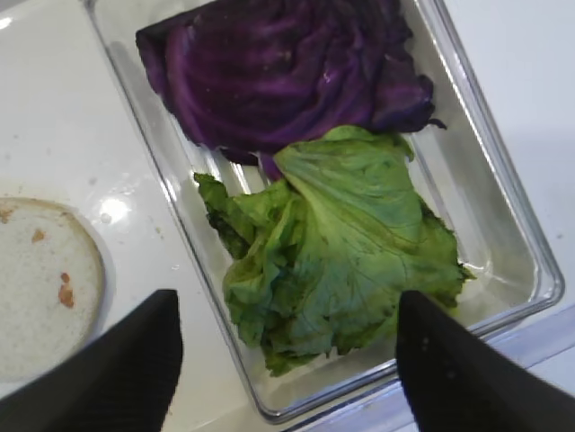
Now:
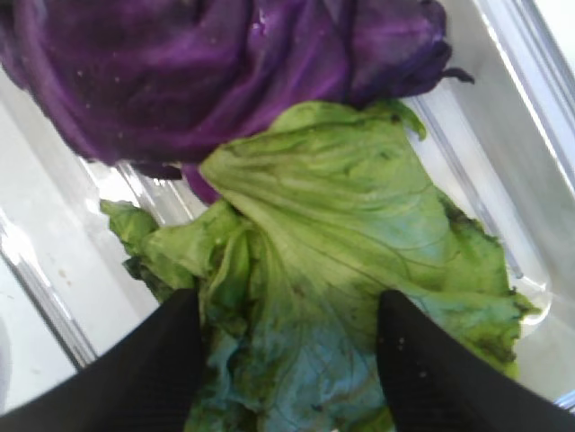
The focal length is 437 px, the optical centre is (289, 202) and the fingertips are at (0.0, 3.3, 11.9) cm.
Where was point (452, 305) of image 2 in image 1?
[419, 263]
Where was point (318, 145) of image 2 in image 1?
[349, 151]
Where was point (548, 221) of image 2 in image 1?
[488, 226]
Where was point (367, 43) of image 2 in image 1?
[384, 97]
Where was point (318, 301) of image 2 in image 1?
[336, 248]
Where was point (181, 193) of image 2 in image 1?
[246, 176]
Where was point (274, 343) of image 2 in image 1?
[306, 270]
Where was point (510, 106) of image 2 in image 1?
[470, 147]
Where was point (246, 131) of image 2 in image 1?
[306, 138]
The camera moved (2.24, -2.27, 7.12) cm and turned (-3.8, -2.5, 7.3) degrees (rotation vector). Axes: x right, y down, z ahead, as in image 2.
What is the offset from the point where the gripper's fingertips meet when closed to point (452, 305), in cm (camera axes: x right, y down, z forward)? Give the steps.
In image 1: (419, 263)
Lens distortion: small
Corrected for the turn = (419, 263) rotated by (3.8, 2.5, -7.3) degrees = (444, 216)
Shift in y = 216 - 305 = -89 px
Pixels from centre = 216 - 202 = 14 px
Depth = (focal length * move down - pixels from centre * move ahead) / shift = (437 * (-2.27) - 14 * 7.12) / (-89) = (-991.99 - 99.68) / (-89) = -1091.67 / (-89) = 12.3 cm
Right of the camera = (x - centre x) * depth / focal length = (452 - 289) * 12.3 / 437 = 4.6 cm
Down from the camera = (y - centre y) * depth / focal length = (305 - 202) * 12.3 / 437 = 2.9 cm
Offset = (right, down, depth) - fingertips = (4.6, 2.9, 12.3) - (0.0, 3.3, 11.9) = (4.6, -0.4, 0.4) cm
Between the fingers? maybe
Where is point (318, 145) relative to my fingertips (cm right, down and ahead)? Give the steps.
In image 1: (349, 151)
Lens distortion: small
Corrected for the turn = (349, 151) rotated by (3.8, 2.5, -7.3) degrees = (360, 112)
Shift in x = 360 - 318 = 42 px
Pixels from centre = 360 - 289 = 71 px
Depth = (focal length * move right - pixels from centre * move ahead) / shift = (437 * 2.24 - 71 * 7.12) / 42 = (978.88 - 505.52) / 42 = 473.36 / 42 = 11.3 cm
Right of the camera = (x - centre x) * depth / focal length = (318 - 289) * 11.3 / 437 = 0.7 cm
Down from the camera = (y - centre y) * depth / focal length = (145 - 202) * 11.3 / 437 = -1.5 cm
Offset = (right, down, depth) - fingertips = (0.7, -1.5, 11.3) - (0.0, 3.3, 11.9) = (0.7, -4.8, -0.6) cm
Between the fingers? no
